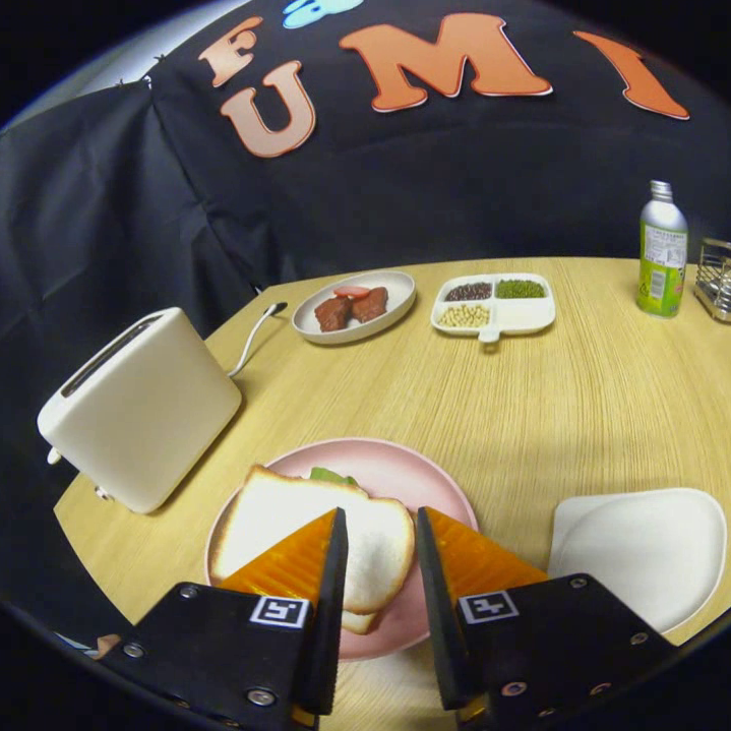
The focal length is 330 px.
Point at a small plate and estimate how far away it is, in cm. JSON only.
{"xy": [398, 282], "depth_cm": 54.3}
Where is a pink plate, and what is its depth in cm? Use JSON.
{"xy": [393, 473], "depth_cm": 24.7}
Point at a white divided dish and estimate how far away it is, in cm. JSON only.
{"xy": [520, 315], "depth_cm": 37.0}
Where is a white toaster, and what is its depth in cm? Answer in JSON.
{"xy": [136, 414], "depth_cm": 26.5}
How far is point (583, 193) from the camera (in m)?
0.45
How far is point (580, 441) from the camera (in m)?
0.23
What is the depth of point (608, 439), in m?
0.22
